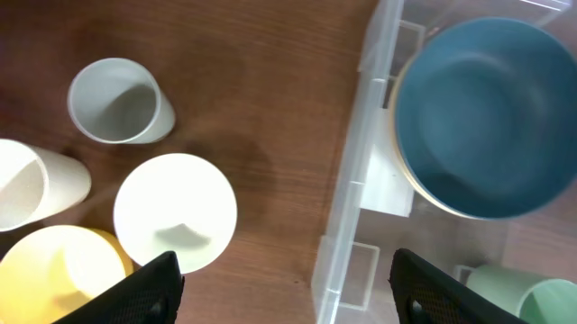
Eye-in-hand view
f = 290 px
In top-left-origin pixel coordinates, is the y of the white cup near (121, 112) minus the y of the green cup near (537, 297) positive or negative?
negative
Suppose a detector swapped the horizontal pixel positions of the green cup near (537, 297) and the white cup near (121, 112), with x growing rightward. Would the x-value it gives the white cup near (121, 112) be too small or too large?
too large
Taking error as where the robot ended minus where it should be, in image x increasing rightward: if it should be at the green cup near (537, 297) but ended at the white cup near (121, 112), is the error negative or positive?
negative
